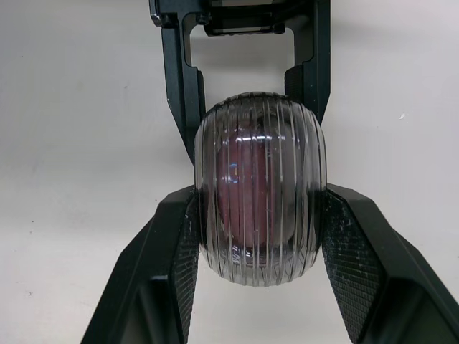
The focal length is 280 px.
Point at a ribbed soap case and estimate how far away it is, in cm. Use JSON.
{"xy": [260, 188], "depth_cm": 8.0}
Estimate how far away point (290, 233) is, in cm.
8.3
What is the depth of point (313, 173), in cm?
8.5
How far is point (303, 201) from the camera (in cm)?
8.3
